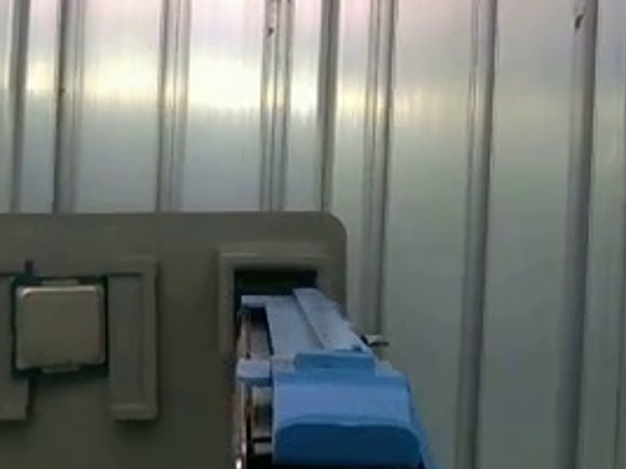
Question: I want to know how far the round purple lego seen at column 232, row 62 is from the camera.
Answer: not visible

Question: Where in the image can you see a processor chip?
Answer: column 62, row 324

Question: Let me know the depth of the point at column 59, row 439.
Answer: 34.7 cm

